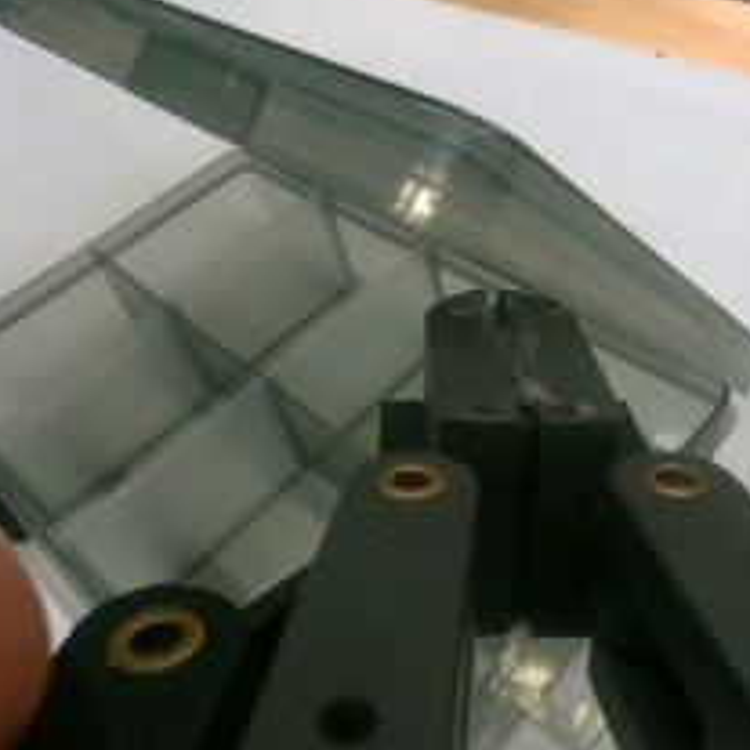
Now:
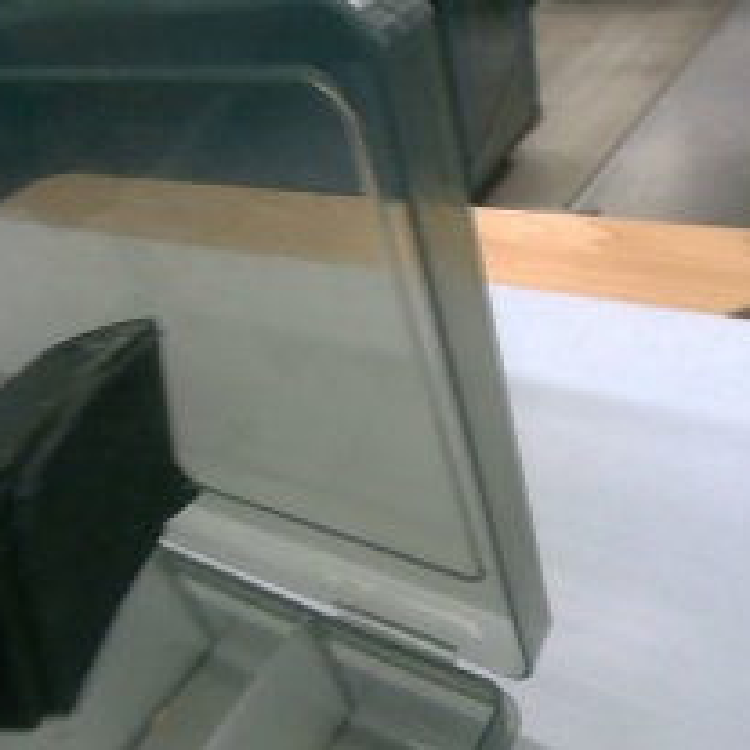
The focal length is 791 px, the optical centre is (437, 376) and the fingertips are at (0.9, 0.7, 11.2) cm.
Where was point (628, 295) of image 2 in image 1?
out of view
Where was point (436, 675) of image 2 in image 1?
[668, 375]
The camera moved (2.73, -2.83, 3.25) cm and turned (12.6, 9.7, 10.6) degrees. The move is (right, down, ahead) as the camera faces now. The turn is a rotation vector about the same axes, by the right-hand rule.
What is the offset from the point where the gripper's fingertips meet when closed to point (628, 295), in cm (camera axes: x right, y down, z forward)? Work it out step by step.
In image 1: out of view, so can't triangulate
Depth by eye ≈ 36.1 cm
Right of the camera = (x − centre x) × depth / focal length = (628 − 437) × 36.1 / 791 = 8.7 cm
Down from the camera = (y − centre y) × depth / focal length = (295 − 376) × 36.1 / 791 = -3.7 cm
Offset = (right, down, depth) − fingertips = (8.7, -3.7, 36.1) − (0.9, 0.7, 11.2) = (7.8, -4.4, 24.9) cm
Is that point where the fingertips would close? no
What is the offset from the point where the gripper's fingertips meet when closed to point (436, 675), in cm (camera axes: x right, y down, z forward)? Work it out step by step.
In image 1: (668, 375)
Lens distortion: small
Without the rotation = (668, 375) rotated by (-12.6, -9.7, -10.6) degrees = (543, 518)
Shift in y = 518 − 675 = -157 px
Pixels from centre = 518 − 376 = 142 px
Depth = (focal length × move down − pixels from centre × move ahead) / shift = (791 × (-2.83) − 142 × 3.25) / (-157) = (-2238.53 − 461.5) / (-157) = -2700.03 / (-157) = 17.2 cm
Right of the camera = (x − centre x) × depth / focal length = (436 − 437) × 17.2 / 791 = 0.0 cm
Down from the camera = (y − centre y) × depth / focal length = (675 − 376) × 17.2 / 791 = 6.5 cm
Offset = (right, down, depth) − fingertips = (0.0, 6.5, 17.2) − (0.9, 0.7, 11.2) = (-0.9, 5.8, 6.0) cm
Is that point where the fingertips would close? no
